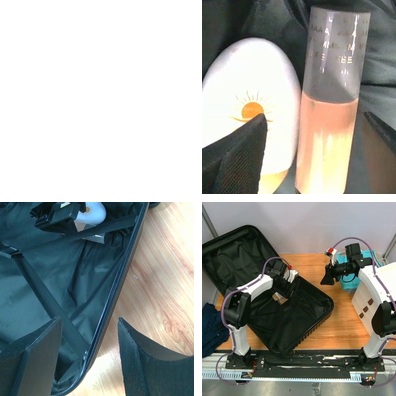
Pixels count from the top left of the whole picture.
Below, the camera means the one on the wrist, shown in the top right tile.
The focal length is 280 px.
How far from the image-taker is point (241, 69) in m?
0.15

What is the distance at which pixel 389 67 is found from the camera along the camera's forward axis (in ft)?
0.52

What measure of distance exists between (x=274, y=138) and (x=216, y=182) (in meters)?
0.07

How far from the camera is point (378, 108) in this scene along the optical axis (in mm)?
167

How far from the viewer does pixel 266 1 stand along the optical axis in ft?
0.48

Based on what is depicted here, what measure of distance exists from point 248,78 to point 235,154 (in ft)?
0.19

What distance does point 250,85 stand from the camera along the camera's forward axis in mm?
148

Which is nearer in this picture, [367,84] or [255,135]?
[255,135]

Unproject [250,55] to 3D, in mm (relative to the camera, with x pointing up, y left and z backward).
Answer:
(22, 25, -146)

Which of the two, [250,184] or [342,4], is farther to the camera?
[342,4]

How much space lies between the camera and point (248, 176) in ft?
0.39

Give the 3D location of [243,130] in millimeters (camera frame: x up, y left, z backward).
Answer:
(-13, 22, -114)

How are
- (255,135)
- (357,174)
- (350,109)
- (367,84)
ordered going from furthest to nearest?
(357,174)
(367,84)
(350,109)
(255,135)

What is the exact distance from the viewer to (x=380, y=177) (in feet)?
0.36

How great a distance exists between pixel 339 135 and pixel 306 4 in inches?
2.81

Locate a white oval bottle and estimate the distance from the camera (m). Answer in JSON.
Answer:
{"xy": [245, 87], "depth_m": 0.148}

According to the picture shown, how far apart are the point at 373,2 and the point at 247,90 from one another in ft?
0.27

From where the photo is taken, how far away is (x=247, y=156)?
114mm
